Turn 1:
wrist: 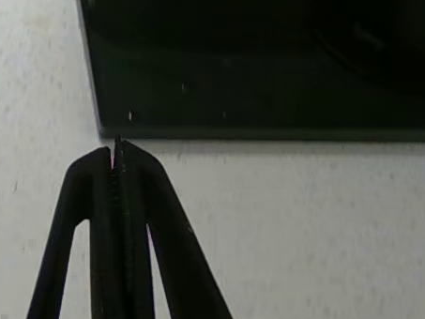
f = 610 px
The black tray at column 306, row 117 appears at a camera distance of 17.9 inches.
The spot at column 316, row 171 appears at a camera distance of 17.2 inches.
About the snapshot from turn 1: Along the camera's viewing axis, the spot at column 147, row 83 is 16.7 inches out.
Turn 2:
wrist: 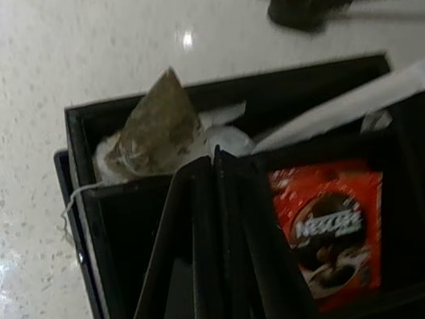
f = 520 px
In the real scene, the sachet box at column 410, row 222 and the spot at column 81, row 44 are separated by 8.9 inches, point to point.
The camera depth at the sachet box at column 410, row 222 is 10.5 inches.
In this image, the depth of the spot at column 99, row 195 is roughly 8.6 inches.
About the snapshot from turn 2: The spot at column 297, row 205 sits 10.5 inches from the camera.
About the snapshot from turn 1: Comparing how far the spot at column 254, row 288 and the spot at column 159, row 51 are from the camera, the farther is the spot at column 159, row 51.
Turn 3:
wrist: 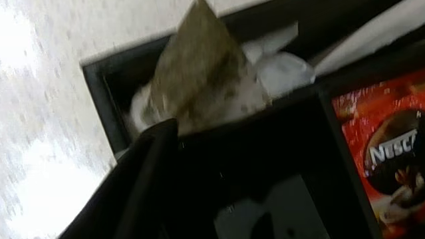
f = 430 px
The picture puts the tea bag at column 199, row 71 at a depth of 6.0 inches.
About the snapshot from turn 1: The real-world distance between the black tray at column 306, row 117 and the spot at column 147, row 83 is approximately 4.5 inches.
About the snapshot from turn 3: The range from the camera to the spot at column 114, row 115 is 6.4 inches.
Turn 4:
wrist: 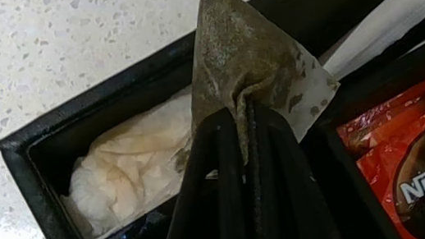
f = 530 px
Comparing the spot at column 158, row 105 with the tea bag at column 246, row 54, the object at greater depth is the spot at column 158, row 105.
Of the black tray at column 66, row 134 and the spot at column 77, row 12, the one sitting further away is the spot at column 77, row 12.
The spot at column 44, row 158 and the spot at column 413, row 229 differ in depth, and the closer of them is the spot at column 44, row 158.
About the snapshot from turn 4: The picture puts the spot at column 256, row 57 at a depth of 5.2 inches.
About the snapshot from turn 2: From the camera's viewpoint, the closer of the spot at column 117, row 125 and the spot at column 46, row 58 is the spot at column 117, row 125.
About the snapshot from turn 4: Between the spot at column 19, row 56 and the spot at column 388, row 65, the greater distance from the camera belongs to the spot at column 19, row 56.
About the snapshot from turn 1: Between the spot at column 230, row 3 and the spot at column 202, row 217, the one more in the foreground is the spot at column 202, row 217.
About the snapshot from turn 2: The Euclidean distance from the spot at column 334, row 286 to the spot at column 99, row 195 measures 5.6 inches.
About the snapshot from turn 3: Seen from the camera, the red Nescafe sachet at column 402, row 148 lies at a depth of 7.7 inches.
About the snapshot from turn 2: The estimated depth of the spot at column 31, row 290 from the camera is 10.7 inches.
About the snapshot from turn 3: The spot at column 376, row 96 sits 7.5 inches from the camera.
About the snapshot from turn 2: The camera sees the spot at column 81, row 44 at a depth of 13.3 inches.
